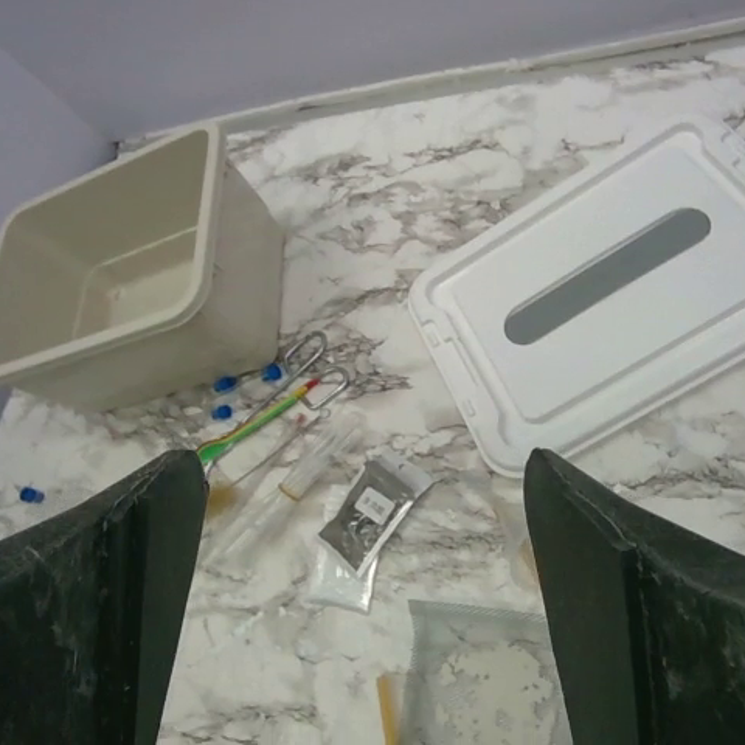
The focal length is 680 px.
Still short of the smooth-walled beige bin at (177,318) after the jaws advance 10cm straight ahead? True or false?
true
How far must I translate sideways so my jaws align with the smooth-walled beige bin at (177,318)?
left: 15.8cm
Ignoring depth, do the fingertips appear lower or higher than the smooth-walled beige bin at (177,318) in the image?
lower
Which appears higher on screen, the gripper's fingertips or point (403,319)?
point (403,319)
